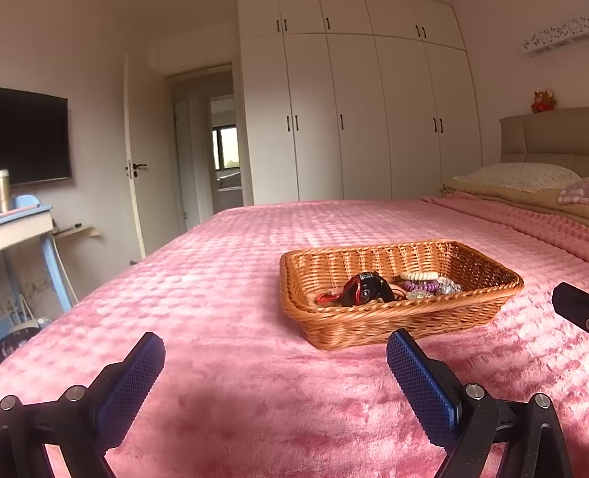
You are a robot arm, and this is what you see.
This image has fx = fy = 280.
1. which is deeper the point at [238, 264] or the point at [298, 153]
point at [298, 153]
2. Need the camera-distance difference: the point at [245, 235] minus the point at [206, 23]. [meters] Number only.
-1.41
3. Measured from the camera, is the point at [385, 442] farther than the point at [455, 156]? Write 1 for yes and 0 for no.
0
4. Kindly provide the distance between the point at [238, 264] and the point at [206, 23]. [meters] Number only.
2.98
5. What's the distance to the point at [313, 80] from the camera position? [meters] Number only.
1.96
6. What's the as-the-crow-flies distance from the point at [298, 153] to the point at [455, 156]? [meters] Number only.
1.38
